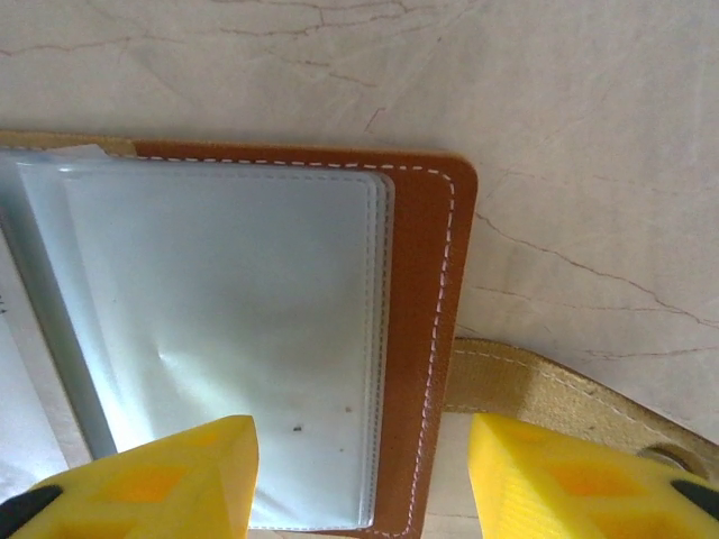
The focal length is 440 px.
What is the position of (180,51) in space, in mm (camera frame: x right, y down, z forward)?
(-29, -36, 72)

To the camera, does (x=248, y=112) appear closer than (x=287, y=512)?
Yes

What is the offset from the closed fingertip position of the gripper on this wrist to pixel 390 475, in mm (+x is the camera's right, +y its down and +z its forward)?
(7, 15, 15)

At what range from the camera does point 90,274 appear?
0.084 metres

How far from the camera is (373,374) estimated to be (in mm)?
94

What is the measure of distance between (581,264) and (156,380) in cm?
9.1

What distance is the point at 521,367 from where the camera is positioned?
99mm

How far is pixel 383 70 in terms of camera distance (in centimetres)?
7.2

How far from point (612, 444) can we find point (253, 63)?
4.56 inches

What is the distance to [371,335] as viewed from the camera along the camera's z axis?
0.090 metres

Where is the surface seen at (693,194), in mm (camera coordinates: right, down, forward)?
(62, -14, 80)

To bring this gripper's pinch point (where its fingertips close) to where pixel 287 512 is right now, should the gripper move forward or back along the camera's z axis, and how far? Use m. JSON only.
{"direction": "forward", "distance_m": 0.019}

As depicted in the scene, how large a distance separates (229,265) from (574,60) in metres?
0.068

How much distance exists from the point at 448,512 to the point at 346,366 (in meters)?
0.067

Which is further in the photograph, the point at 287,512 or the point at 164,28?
the point at 287,512

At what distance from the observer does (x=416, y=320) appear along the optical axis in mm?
89

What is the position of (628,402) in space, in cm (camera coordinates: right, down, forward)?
(6.4, 3.1, 10.3)

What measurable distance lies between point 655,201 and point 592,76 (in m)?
0.027

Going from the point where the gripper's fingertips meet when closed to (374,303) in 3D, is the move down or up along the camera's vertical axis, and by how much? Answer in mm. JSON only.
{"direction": "up", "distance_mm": 29}

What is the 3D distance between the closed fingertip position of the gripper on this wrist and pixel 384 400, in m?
0.010

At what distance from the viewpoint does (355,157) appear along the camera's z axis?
7.6cm

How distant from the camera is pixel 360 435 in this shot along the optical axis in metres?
0.101

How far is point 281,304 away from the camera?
0.085 meters
